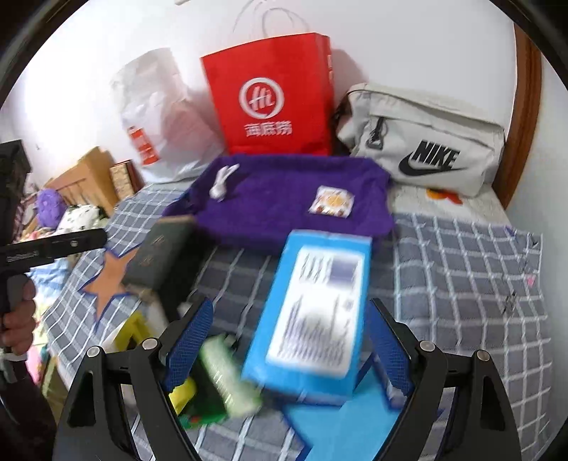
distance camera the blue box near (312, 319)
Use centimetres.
Its depth is about 17 centimetres.
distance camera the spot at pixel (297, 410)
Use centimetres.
Its depth is about 16 centimetres.
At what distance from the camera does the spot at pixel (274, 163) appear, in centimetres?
It's roughly 42 centimetres from the lens.
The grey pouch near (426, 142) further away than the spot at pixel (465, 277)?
yes
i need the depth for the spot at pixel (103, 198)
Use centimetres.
Estimated at 73 centimetres.
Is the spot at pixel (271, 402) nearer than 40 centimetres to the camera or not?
yes
